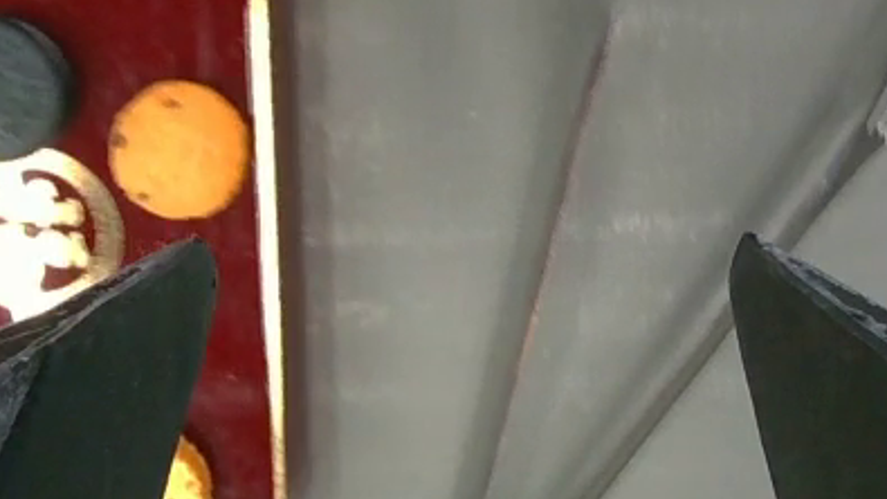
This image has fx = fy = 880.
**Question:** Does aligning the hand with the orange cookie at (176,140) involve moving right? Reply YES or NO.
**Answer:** NO.

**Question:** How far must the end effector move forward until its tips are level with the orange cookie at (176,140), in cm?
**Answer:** Roughly 9.0 cm.

